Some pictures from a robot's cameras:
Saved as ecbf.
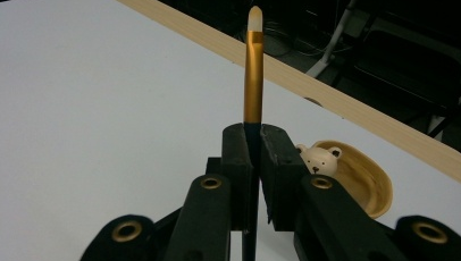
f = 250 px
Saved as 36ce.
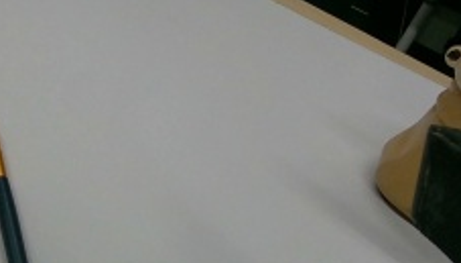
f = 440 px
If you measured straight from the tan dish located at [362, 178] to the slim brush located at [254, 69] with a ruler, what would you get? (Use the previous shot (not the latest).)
20.0 cm
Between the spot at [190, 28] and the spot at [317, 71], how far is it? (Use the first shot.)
130.4 cm
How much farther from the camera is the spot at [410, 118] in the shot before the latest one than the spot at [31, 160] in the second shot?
122.4 cm
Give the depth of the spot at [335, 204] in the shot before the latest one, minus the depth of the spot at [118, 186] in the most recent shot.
-16.2 cm
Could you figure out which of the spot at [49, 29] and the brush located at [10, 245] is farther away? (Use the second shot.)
The spot at [49, 29]
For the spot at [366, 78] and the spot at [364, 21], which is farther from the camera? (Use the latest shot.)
The spot at [364, 21]
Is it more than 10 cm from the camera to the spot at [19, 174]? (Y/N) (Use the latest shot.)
Y
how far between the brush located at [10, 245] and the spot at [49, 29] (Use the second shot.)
19.0 cm
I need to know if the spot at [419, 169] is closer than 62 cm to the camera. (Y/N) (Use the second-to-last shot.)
Y
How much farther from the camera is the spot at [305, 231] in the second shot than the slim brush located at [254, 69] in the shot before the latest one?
15.8 cm
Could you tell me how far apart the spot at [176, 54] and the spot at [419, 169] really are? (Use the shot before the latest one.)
40.2 cm
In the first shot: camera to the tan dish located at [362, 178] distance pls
23.2 cm
